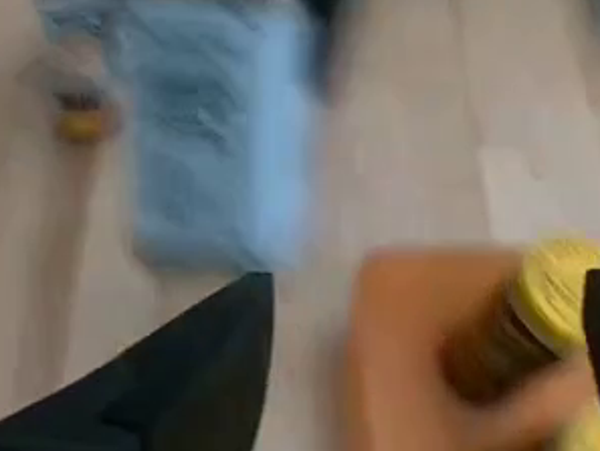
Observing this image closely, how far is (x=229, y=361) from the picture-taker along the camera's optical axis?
87 mm

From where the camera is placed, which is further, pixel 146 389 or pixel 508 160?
pixel 508 160

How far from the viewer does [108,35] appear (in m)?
0.358

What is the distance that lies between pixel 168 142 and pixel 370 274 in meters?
0.163

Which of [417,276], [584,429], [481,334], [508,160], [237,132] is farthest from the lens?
[508,160]

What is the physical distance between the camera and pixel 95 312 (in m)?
0.342

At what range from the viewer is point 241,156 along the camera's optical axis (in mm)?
163

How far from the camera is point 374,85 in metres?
0.437

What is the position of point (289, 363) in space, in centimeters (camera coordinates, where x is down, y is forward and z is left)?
(7.0, 34.2, 0.4)

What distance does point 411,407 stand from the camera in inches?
13.29

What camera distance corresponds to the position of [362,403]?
13.21 inches

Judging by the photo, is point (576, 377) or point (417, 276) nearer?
point (417, 276)

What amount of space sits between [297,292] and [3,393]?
14.7cm

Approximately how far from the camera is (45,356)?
33.0 cm

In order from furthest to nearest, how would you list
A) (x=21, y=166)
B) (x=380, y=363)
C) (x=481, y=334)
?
(x=21, y=166)
(x=380, y=363)
(x=481, y=334)

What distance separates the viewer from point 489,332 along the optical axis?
28.9cm

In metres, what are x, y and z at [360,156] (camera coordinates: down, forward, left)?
(-0.043, 0.408, -0.039)

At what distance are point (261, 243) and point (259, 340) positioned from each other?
0.236 ft

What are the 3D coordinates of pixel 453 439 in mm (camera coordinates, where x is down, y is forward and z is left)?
(108, 331, -78)

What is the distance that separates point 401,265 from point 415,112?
0.154 meters

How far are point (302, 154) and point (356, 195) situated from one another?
23.0 cm

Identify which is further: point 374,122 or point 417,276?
point 374,122

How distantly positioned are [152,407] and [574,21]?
522 millimetres
